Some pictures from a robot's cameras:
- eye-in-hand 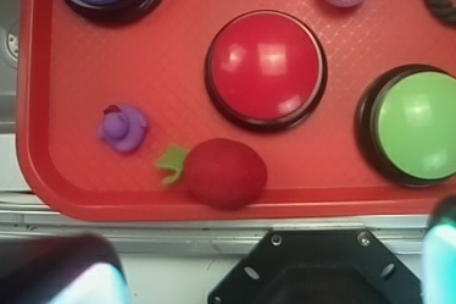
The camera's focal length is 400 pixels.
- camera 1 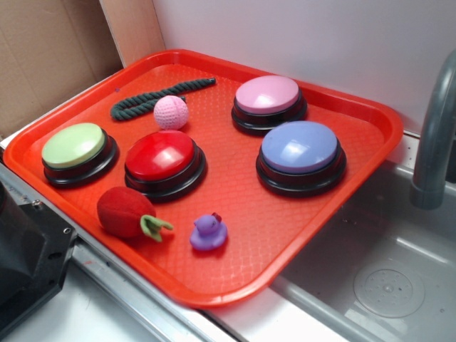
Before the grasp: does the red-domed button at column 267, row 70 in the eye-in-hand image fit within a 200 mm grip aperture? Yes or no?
yes
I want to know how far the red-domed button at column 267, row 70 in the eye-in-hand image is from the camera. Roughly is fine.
262 mm
